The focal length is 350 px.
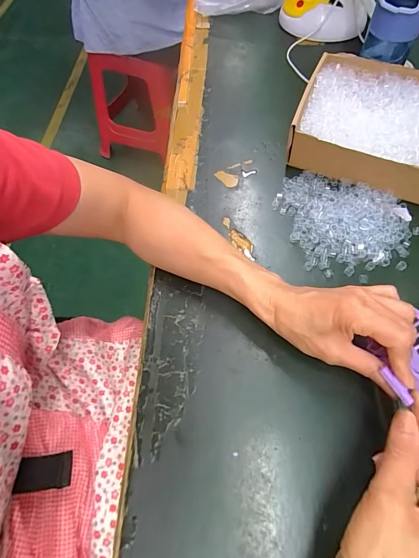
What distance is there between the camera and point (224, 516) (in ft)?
1.06

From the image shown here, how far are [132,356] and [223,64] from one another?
1.657 ft

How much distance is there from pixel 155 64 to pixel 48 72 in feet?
3.43

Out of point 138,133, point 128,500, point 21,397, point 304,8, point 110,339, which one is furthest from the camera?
point 138,133

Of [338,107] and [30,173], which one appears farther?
[338,107]

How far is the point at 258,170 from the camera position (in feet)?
1.50

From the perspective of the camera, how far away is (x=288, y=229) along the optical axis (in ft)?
1.37

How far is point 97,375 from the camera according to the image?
41.6 cm

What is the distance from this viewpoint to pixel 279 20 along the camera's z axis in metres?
0.60

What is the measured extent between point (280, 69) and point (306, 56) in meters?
0.11

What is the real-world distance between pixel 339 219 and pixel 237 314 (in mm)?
168

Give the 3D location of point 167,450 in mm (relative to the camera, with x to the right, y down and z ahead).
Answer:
(-33, 140, 341)

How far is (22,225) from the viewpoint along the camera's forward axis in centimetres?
28.2

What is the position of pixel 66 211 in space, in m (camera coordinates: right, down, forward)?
(-0.123, -0.063, 0.304)

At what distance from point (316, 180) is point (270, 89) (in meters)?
0.22

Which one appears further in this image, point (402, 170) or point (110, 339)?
point (110, 339)

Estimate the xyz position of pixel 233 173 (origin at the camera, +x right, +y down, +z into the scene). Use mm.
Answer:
(35, -150, 457)

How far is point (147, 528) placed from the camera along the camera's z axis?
0.32 m

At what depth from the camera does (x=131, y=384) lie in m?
0.41

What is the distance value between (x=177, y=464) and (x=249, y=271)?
174 mm

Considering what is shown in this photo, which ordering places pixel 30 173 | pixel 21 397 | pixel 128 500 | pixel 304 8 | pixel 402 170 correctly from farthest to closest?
pixel 304 8 → pixel 402 170 → pixel 128 500 → pixel 21 397 → pixel 30 173

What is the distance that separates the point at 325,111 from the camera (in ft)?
1.38

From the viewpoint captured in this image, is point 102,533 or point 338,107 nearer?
point 102,533
